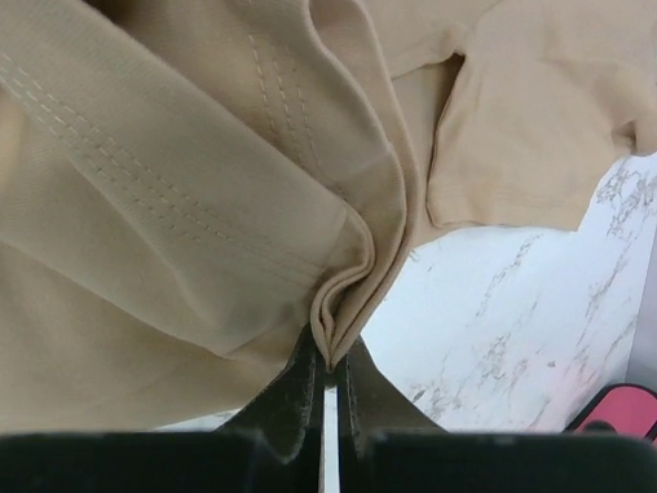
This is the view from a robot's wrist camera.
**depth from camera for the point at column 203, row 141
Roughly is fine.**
From the lens, the point at column 203, row 141 is about 9 cm away.

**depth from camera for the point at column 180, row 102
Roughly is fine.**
From the lens, the point at column 180, row 102 is about 9 cm away.

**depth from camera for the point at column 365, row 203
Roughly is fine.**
From the lens, the point at column 365, row 203 is about 11 cm away.

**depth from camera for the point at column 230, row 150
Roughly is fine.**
From the lens, the point at column 230, row 150 is about 10 cm away.

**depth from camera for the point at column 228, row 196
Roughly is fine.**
From the lens, the point at column 228, row 196 is about 10 cm away.

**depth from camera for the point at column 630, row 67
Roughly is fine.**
From the lens, the point at column 630, row 67 is about 32 cm away.

